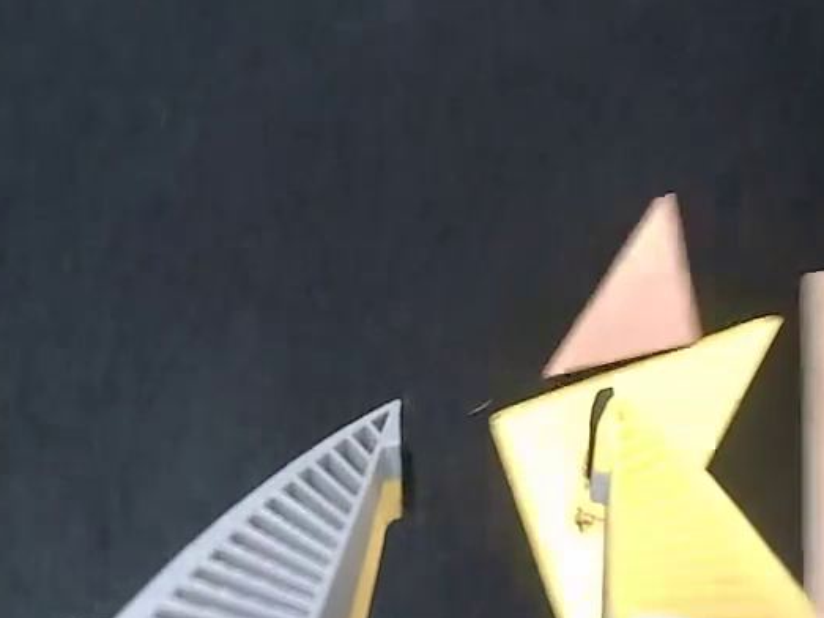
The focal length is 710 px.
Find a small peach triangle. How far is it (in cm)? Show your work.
Position in the image: (640, 314)
Edges: (602, 280), (695, 340)
Span in pixels = sqrt((695 - 602)^2 + (340 - 280)^2) = 111 px
Physical span: about 2.6 cm
Distance = focal length * physical span / span in pixels = 710 * 2.6 / 111 = 16.6 cm
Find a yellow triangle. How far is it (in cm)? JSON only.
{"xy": [689, 390], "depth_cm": 16.3}
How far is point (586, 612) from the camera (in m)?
0.16
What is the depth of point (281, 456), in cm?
17.0
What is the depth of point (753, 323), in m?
0.17
